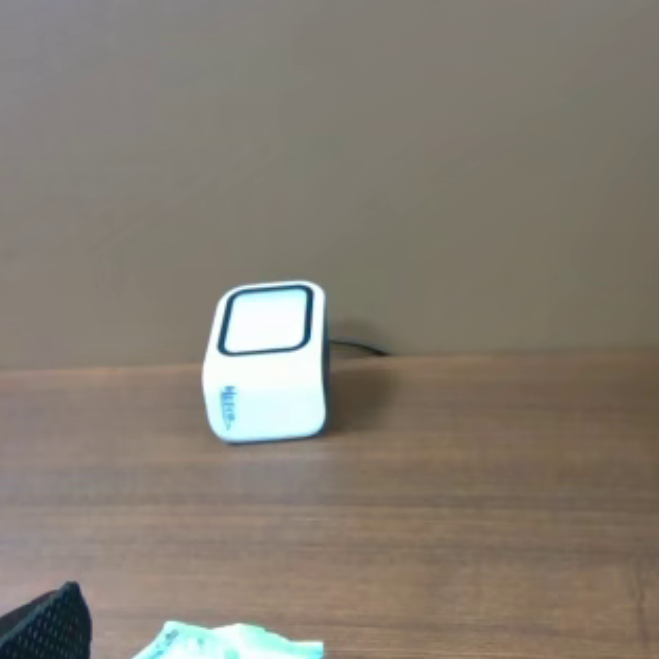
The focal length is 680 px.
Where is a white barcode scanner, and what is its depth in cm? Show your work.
Position in the image: (267, 357)
Edges: (204, 362), (328, 362)
Size in the image = 328 − 204 = 124 px
Physical size ≈ 9.4 cm
Depth = focal length × physical size ÷ size in the image = 680 × 9.4 ÷ 124 = 51.5 cm
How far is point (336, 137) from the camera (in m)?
0.563
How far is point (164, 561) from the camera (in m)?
0.402
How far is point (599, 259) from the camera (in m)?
0.587
